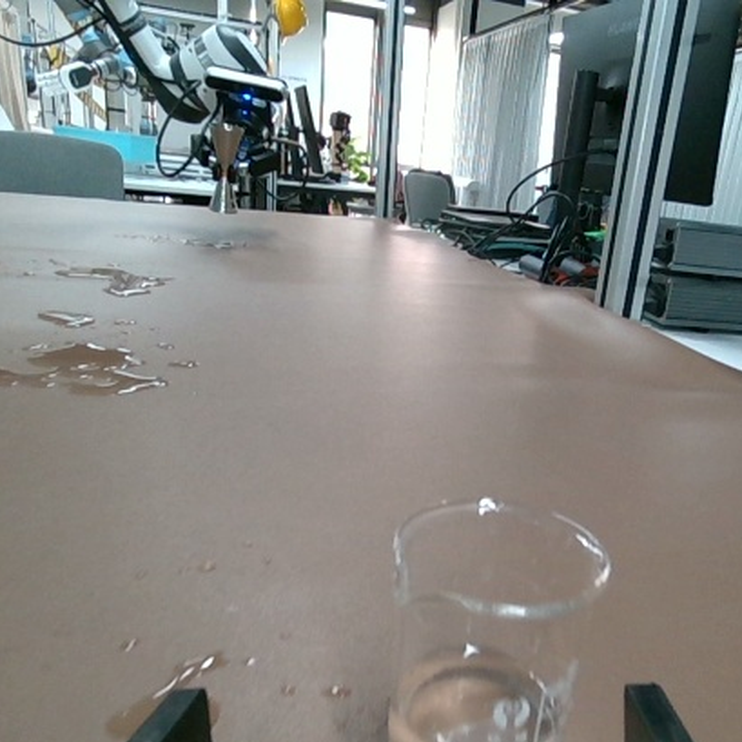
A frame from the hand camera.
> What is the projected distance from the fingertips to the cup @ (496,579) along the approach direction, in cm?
Approx. 10.0 centimetres.
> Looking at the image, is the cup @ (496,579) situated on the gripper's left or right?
Right.
